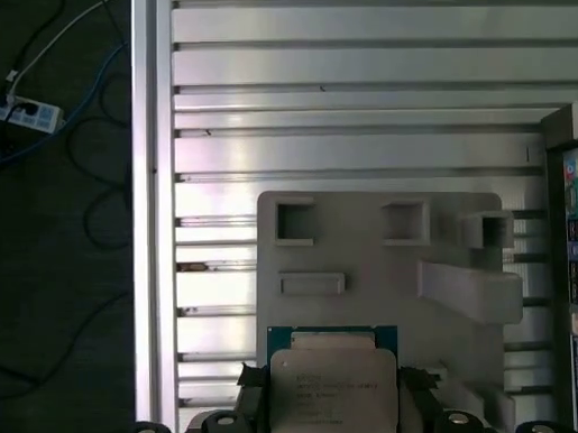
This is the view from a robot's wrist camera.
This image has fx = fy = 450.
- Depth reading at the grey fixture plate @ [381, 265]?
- 0.39 meters.
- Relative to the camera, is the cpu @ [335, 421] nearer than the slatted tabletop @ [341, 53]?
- Yes.
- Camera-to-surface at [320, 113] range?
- 0.40 meters, roughly.
